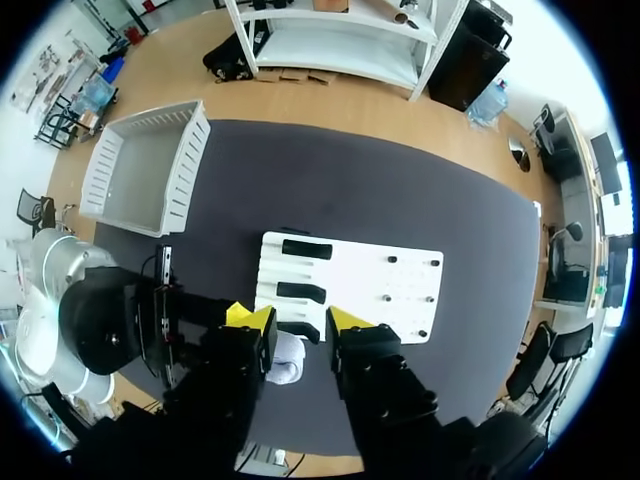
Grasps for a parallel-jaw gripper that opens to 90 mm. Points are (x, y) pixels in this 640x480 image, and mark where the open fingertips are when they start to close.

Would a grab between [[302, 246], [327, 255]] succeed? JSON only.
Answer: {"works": false, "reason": "too_narrow"}

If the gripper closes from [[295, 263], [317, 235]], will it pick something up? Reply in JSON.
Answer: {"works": true}

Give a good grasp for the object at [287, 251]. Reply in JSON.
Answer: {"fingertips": [[305, 264], [309, 235]]}

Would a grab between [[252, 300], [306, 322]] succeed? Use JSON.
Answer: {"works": false, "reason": "misses"}

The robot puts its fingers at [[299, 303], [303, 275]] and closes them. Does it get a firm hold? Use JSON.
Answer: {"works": true}

